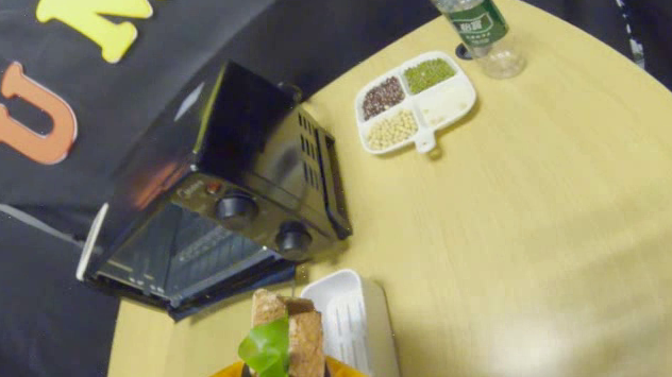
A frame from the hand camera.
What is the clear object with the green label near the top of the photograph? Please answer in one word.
Bottle

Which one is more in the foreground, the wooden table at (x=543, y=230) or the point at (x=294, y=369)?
The point at (x=294, y=369).

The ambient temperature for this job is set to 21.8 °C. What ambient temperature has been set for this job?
21.8 °C

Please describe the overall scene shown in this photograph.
The photograph shows a light wood-coloured table holding a black countertop appliance, a white divided dish of beans, a clear bottle with a green label and a white container. In the foreground are brown, textured pieces with something green against them. Dark material with large colourful letters forms the background.

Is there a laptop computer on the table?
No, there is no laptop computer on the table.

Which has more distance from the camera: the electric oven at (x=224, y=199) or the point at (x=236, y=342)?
The point at (x=236, y=342).

